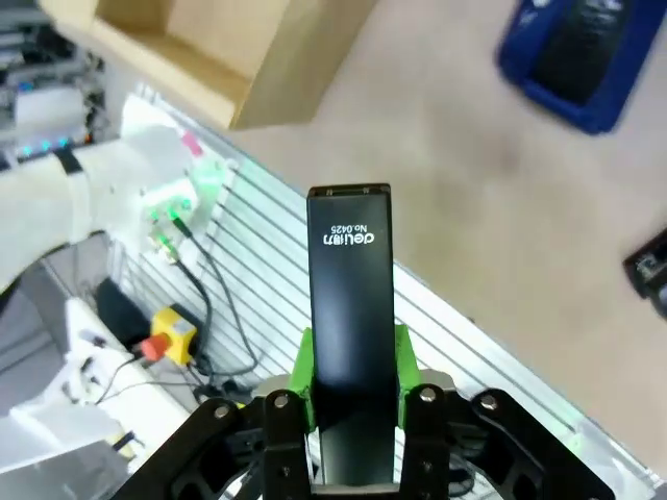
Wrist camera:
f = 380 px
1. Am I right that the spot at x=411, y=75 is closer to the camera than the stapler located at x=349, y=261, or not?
no
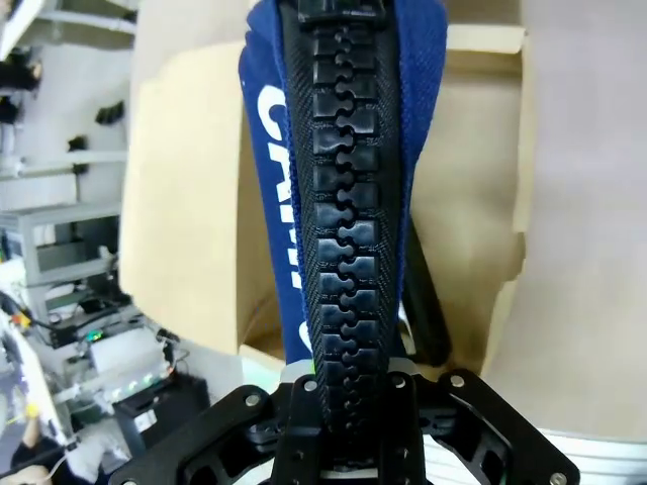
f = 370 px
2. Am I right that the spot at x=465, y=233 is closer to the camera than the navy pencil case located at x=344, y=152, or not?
no
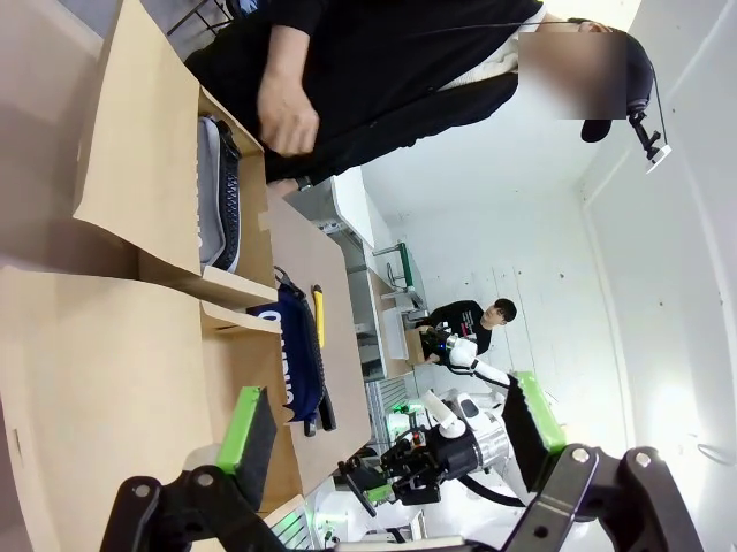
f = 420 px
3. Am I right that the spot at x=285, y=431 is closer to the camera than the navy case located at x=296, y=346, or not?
yes
